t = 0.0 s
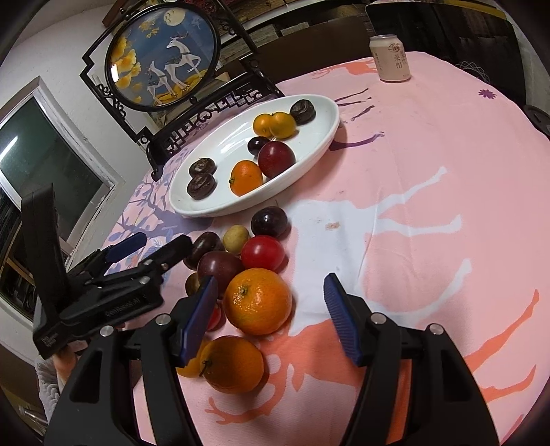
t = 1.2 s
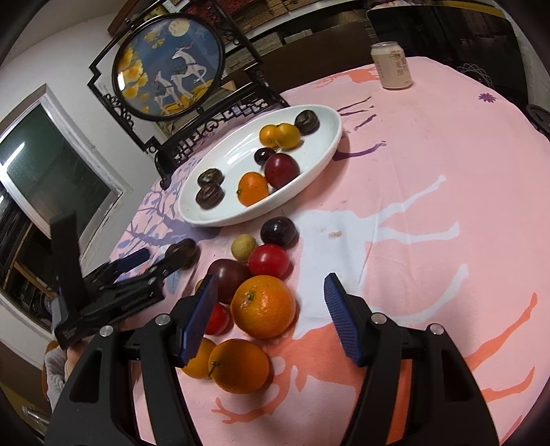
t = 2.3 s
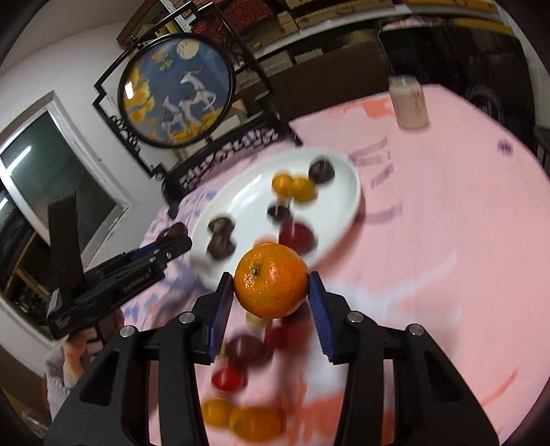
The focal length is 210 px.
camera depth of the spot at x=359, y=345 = 6.1cm.
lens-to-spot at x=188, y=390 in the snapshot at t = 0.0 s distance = 12.1cm.
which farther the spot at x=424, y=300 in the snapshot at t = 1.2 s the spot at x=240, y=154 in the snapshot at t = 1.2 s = The spot at x=240, y=154 in the snapshot at t = 1.2 s.
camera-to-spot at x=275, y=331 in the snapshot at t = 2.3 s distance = 18.4cm.
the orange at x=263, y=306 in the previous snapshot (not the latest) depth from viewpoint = 12.6cm.
